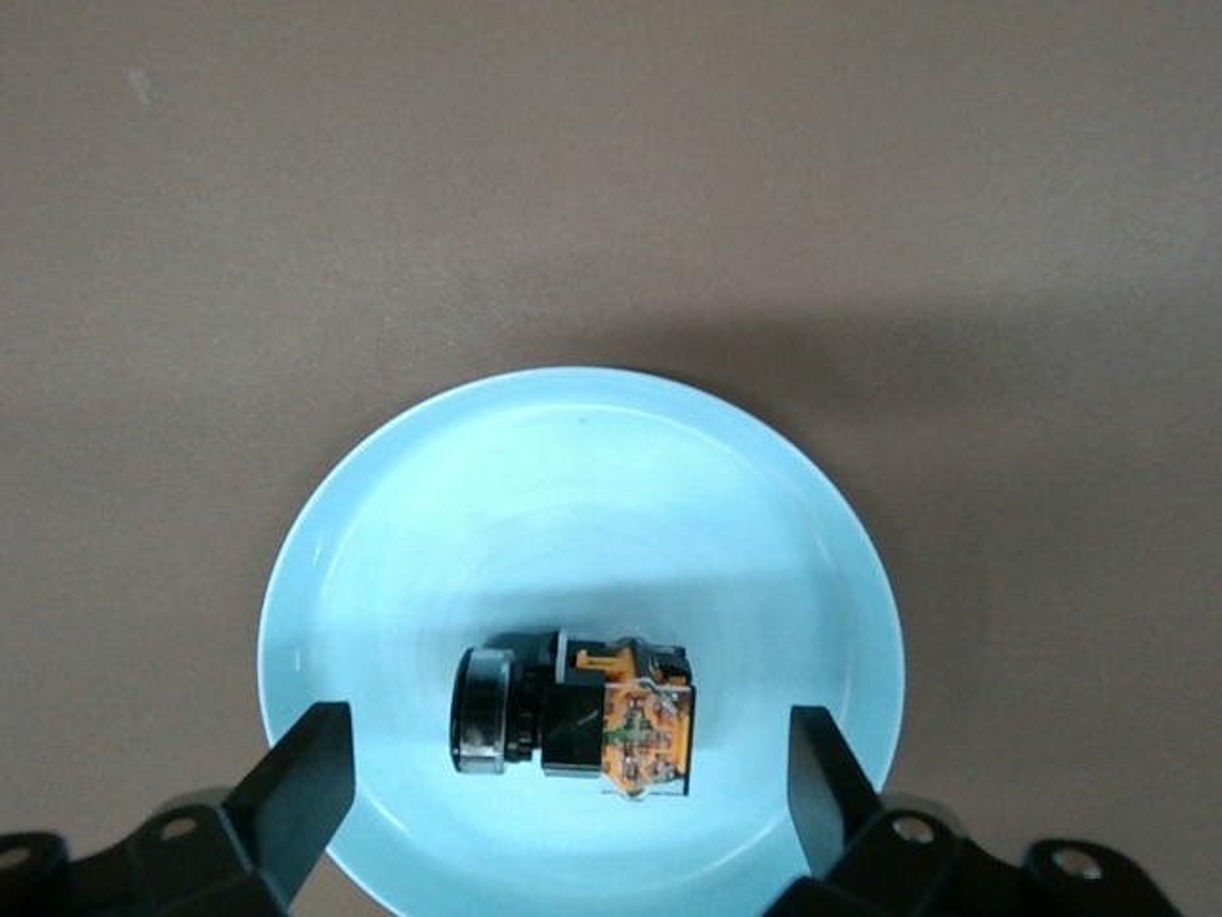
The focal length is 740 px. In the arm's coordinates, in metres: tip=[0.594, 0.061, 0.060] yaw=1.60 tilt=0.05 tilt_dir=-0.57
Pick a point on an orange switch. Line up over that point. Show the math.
Orange switch: at (575, 717)
Going straight down, the gripper lands at: (584, 671)
Offset right in the image ≈ -0.002 m
Offset up in the image ≈ -0.011 m
Image right, in the arm's axes = (cos(yaw), sin(yaw)) = (cos(1.60), sin(1.60)) = (-0.029, 1.000)
Image up, in the arm's axes = (-sin(yaw), cos(yaw)) = (-1.000, -0.029)
Move = offset right × image right + offset up × image up = -0.002 × (-0.029, 1.000) + (-0.011) × (-1.000, -0.029) = (0.011, -0.002) m
Target = tip + move = (0.594, 0.061) + (0.011, -0.002) = (0.605, 0.059) m
Length of the move = √(0.011² + (-0.002)²) = 0.011 m
Lined up before the move (within 0.02 m)? 0.011 < 0.02, so yes
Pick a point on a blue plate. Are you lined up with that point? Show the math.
Blue plate: at (575, 480)
Going straight down, the gripper lands at: (584, 671)
Offset right in the image ≈ -0.003 m
Offset up in the image ≈ 0.051 m
Image right, in the arm's axes = (cos(yaw), sin(yaw)) = (cos(1.60), sin(1.60)) = (-0.029, 1.000)
Image up, in the arm's axes = (-sin(yaw), cos(yaw)) = (-1.000, -0.029)
Move = offset right × image right + offset up × image up = -0.003 × (-0.029, 1.000) + 0.051 × (-1.000, -0.029) = (-0.051, -0.004) m
Target = tip + move = (0.594, 0.061) + (-0.051, -0.004) = (0.543, 0.057) m
Length of the move = √((-0.051)² + (-0.004)²) = 0.051 m
Lined up (within 0.02 m)? 0.051 ≥ 0.02, so no
